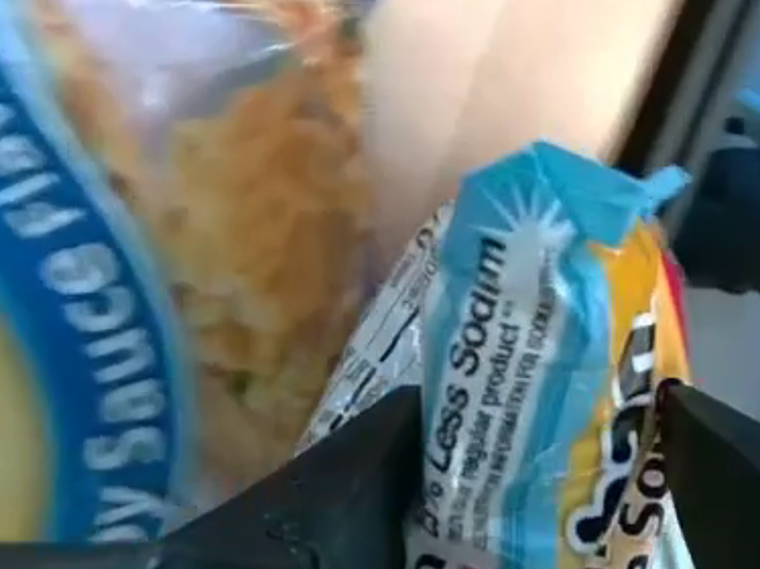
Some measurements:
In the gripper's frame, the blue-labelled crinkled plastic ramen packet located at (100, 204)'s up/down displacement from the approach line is 1.5 in up.
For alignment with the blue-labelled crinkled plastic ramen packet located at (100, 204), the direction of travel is left.
